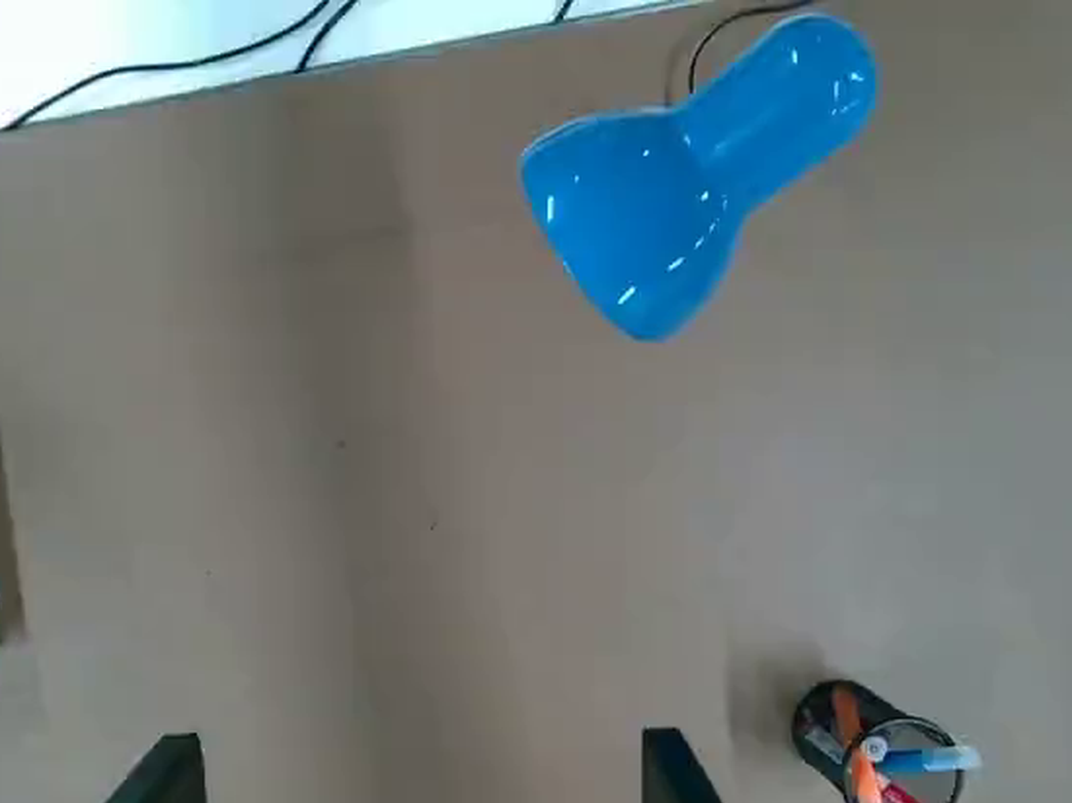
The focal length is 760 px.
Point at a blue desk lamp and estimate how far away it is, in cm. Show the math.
Location: (640, 195)
Opposite edges: (562, 257), (872, 102)
Size in the image = sqrt((872 - 562)**2 + (257 - 102)**2) = 347 px
True size ~ 12.9 cm
Distance from the camera = focal length * true size / size in the image = 760 * 12.9 / 347 = 28.3 cm
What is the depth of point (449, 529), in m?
0.627
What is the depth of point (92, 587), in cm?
62.9
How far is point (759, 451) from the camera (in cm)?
62.4
